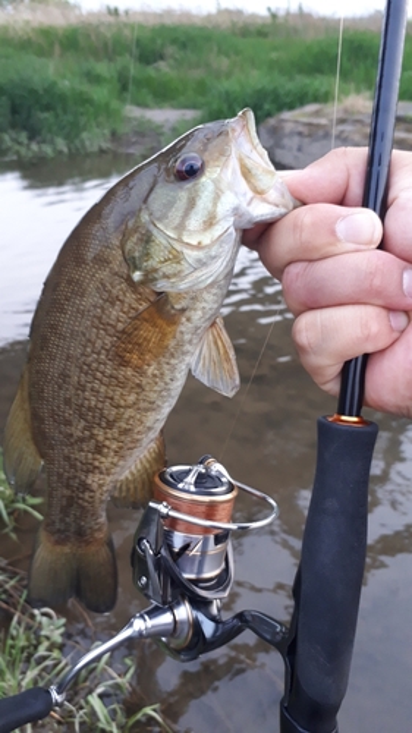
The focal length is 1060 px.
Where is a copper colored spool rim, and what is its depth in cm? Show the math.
Location: (195, 509)
Opposite edges: (154, 497), (230, 515)
Size in pixels = sqrt((230 - 154)^2 + (515 - 497)^2) = 78 px
Actual size ≈ 4.6 cm
Distance from the camera = focal length * actual size / size in pixels = 1060 * 4.6 / 78 = 62.5 cm
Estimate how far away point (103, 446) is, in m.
0.67
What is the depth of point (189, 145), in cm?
61.6
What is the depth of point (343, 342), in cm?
56.6
